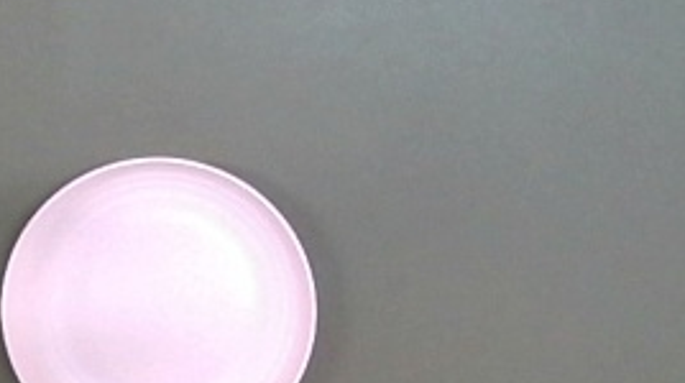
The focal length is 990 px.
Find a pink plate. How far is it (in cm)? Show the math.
Location: (159, 294)
Edge pixels: (1, 311), (315, 311)
Apparent span = 315 - 1 = 314 px
Actual span ~ 19.8 cm
Distance from the camera = focal length * actual span / apparent span = 990 * 19.8 / 314 = 62.4 cm
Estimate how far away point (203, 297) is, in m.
0.635
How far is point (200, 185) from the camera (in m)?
0.620
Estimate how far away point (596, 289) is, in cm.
64.2
